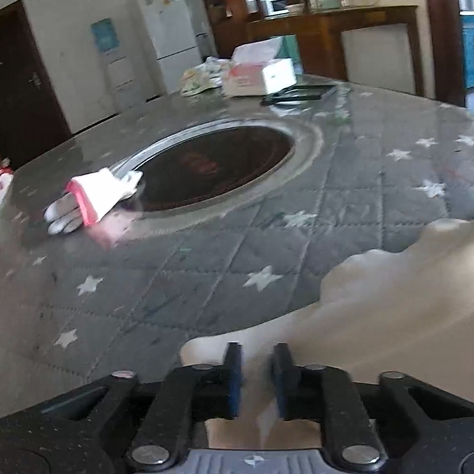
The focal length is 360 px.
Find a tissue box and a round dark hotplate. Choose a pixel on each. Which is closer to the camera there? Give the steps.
Tissue box: pixel (249, 78), depth ≈ 60.7 cm
Round dark hotplate: pixel (209, 165), depth ≈ 42.3 cm
Depths: 42.3 < 60.7
Closer: round dark hotplate
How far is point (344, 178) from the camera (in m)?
0.319
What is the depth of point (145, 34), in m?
3.228
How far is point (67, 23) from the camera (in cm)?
299.1
